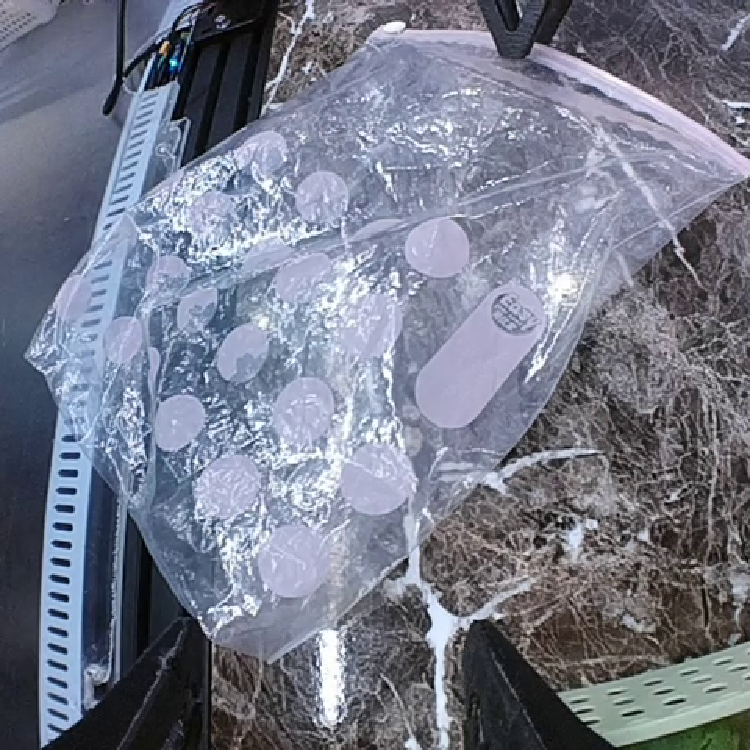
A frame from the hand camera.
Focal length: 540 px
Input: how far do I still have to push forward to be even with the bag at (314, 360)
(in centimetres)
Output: Something like 17.5 cm.
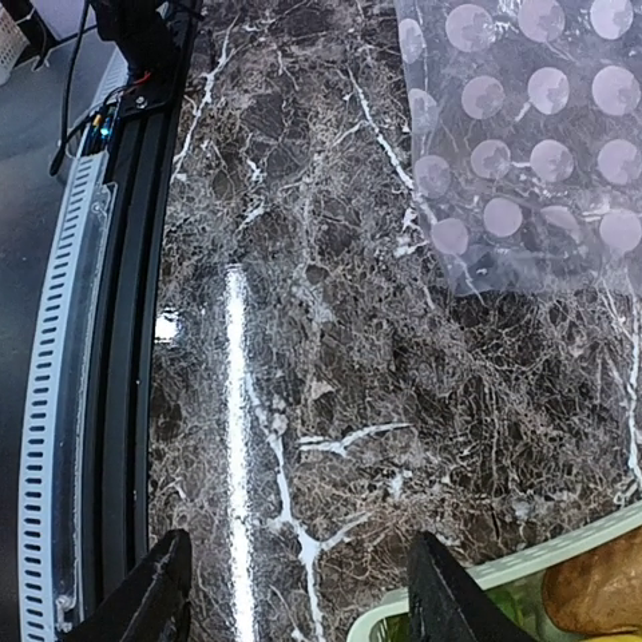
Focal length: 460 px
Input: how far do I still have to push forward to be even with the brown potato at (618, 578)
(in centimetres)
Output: Something like 3.3 cm.
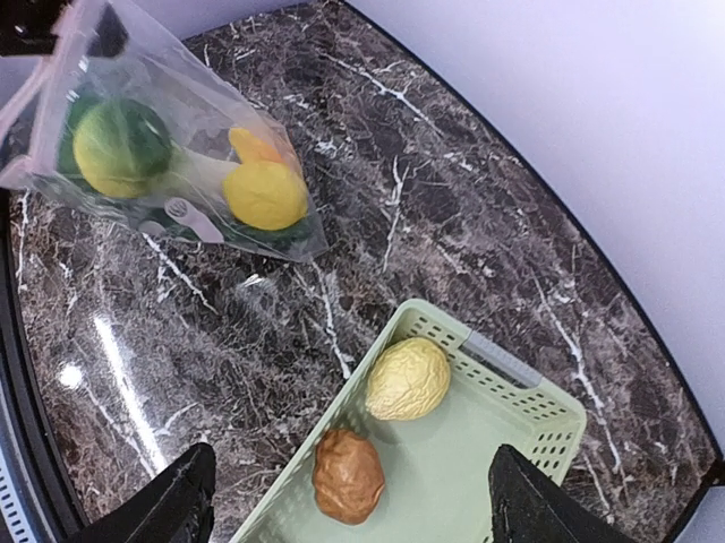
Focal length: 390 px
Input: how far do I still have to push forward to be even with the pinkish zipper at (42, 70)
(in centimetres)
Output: Something like 10.6 cm.
